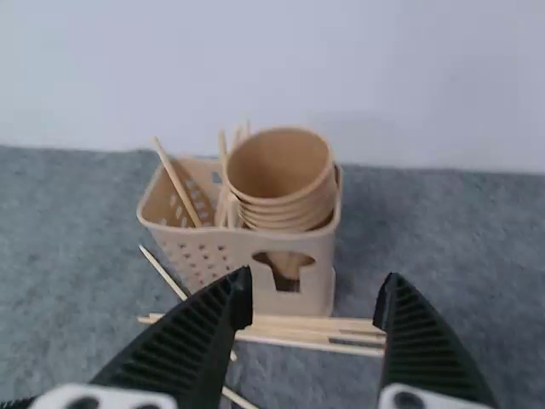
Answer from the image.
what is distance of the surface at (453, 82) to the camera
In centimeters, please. 41.4 cm
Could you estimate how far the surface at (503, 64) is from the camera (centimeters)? 38.8 cm
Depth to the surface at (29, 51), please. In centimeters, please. 47.9 cm
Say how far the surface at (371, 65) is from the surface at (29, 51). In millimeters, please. 413 mm
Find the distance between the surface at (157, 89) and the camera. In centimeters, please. 49.3 cm
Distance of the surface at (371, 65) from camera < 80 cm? yes
